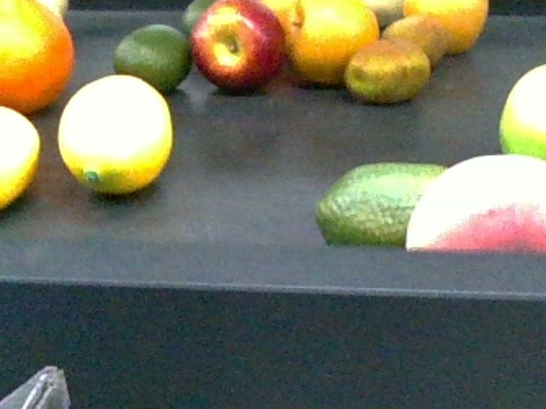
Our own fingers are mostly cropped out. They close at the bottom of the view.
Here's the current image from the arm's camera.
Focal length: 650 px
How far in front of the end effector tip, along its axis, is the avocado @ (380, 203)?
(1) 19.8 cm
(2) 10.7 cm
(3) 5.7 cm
1
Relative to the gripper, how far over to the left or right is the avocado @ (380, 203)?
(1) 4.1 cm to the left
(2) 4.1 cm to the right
2
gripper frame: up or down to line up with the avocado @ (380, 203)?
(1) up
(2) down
2
